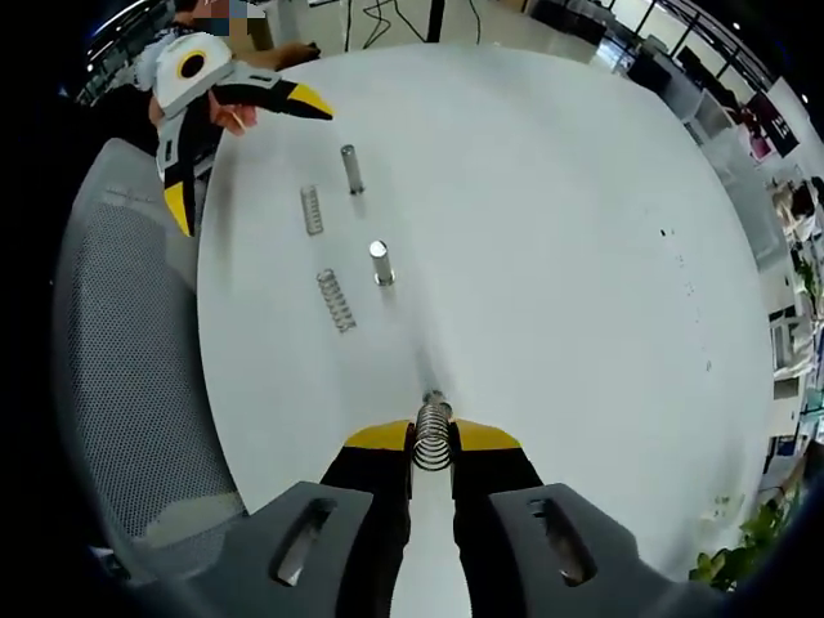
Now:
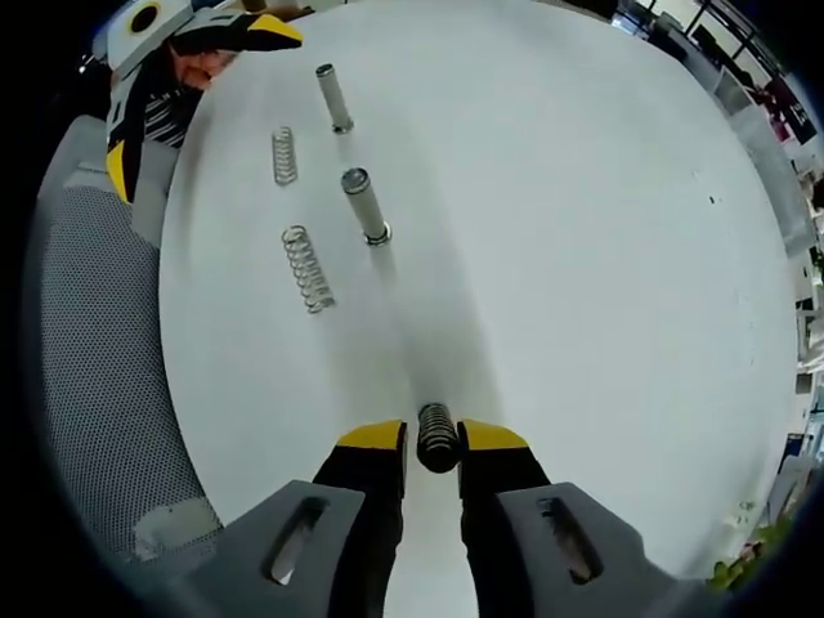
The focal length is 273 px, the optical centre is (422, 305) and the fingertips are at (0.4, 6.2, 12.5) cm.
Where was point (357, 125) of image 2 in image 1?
[368, 188]
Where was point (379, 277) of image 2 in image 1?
[388, 310]
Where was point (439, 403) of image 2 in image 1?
[436, 402]
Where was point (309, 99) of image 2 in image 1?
[327, 157]
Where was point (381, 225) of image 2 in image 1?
[390, 274]
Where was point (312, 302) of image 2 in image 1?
[339, 325]
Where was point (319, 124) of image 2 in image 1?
[338, 183]
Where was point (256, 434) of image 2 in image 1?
[287, 426]
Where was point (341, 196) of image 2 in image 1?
[363, 252]
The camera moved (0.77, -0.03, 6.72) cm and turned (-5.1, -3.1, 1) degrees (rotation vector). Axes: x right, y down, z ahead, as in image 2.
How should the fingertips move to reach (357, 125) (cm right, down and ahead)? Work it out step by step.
In image 1: (368, 188)
Lens distortion: too large to triangulate
Depth by eye ≈ 16.7 cm
Right of the camera ≈ -4.8 cm
Down from the camera ≈ -13.4 cm
Offset = (right, down, depth) - fingertips = (-4.8, -13.4, 16.7) - (0.4, 6.2, 12.5) = (-5.2, -19.6, 4.2) cm
Would closing now pinch that exact spot? no
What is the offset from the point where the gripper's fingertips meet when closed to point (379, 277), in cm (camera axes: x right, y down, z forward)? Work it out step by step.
In image 1: (388, 310)
Lens distortion: small
Without the rotation = (388, 310) rotated by (5.1, 3.1, -1) degrees = (403, 286)
Shift in x = 403 - 379 = 24 px
Pixels from centre = 403 - 422 = -19 px
Depth = (focal length · move right - pixels from centre · move ahead) / shift = (273 · 0.77 - (-19) · 6.72) / 24 = (210.21 - (-127.68)) / 24 = 337.89 / 24 = 14.1 cm
Right of the camera = (x - centre x) · depth / focal length = (379 - 422) · 14.1 / 273 = -2.2 cm
Down from the camera = (y - centre y) · depth / focal length = (277 - 305) · 14.1 / 273 = -1.4 cm
Offset = (right, down, depth) - fingertips = (-2.2, -1.4, 14.1) - (0.4, 6.2, 12.5) = (-2.6, -7.6, 1.6) cm
Would closing now pinch that exact spot? no
